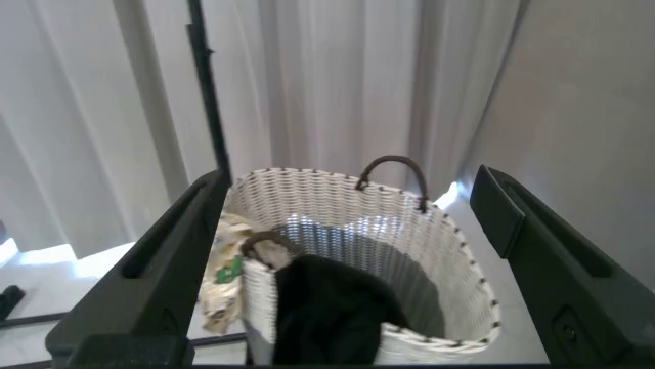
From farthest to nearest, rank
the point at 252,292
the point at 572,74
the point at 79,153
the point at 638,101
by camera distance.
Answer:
1. the point at 79,153
2. the point at 572,74
3. the point at 638,101
4. the point at 252,292

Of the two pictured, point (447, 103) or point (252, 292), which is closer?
point (252, 292)

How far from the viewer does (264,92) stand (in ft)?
3.43

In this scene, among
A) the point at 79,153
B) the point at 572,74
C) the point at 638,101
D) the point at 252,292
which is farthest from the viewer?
the point at 79,153

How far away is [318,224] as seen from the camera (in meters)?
0.76

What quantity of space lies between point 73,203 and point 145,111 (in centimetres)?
44.7

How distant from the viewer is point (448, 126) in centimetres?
126.5

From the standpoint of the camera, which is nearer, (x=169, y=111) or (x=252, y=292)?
(x=252, y=292)

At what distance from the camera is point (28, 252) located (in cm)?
107.3

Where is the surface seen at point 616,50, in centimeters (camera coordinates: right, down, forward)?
(73.5, -33.4, 81.9)

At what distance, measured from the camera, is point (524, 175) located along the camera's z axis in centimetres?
109.0

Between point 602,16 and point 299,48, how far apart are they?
826 millimetres

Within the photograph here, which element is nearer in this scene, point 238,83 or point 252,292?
point 252,292

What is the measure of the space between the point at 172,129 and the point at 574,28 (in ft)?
4.11

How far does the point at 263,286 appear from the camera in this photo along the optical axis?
0.44 meters

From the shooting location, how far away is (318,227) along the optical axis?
2.487ft

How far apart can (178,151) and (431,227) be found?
2.922 ft

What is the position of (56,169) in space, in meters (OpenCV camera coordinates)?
(-0.899, -0.048, 1.100)

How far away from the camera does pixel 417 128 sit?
1.25 m

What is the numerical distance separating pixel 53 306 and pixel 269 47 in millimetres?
967

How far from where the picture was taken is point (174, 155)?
1142mm

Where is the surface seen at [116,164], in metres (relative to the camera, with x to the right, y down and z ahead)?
(-0.714, -0.067, 1.129)

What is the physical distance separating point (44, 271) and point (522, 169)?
1.57 m
